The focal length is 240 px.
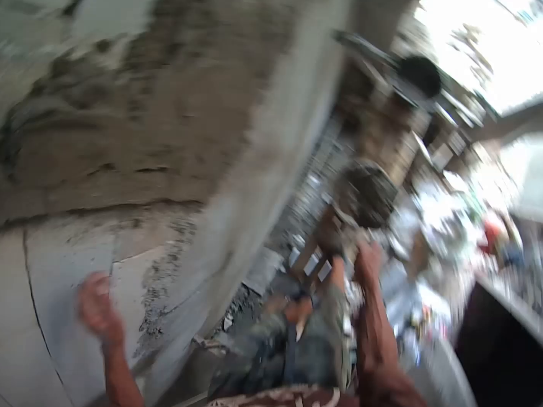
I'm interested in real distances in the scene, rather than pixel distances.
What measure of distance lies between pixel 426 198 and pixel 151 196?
2.565m

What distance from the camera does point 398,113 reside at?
0.947 m

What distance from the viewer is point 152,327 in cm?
74.8

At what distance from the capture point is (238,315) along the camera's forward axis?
3.457 metres

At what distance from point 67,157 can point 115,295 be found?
0.398 m

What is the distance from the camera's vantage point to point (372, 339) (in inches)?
15.75

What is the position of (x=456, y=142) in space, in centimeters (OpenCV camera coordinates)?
(116.8, -37.2, 109.8)

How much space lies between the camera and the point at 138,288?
0.561 metres

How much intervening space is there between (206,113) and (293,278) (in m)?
0.931

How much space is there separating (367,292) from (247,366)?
0.374 m

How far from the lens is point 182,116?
387 mm

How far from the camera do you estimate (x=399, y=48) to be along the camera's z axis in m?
0.853

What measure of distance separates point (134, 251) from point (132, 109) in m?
0.335

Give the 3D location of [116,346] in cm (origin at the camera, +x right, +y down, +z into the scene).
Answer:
(-25.7, 24.6, 28.0)

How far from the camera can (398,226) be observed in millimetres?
2551

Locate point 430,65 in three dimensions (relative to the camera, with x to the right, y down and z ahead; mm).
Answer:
(676, -563, 683)

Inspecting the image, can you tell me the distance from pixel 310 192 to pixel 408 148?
184.0 cm

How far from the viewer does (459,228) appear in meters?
1.521
